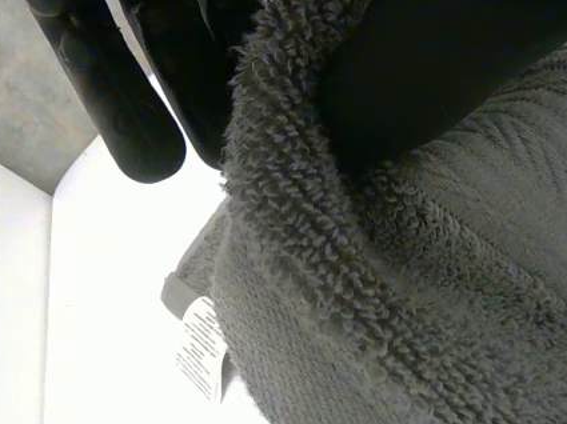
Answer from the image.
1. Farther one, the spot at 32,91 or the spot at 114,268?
The more distant is the spot at 32,91.
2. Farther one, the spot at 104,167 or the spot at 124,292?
The more distant is the spot at 104,167.
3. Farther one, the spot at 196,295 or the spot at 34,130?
The more distant is the spot at 34,130.
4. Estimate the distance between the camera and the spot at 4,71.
Depth: 63.8 cm.
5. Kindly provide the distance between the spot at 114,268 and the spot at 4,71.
About 37.2 cm.
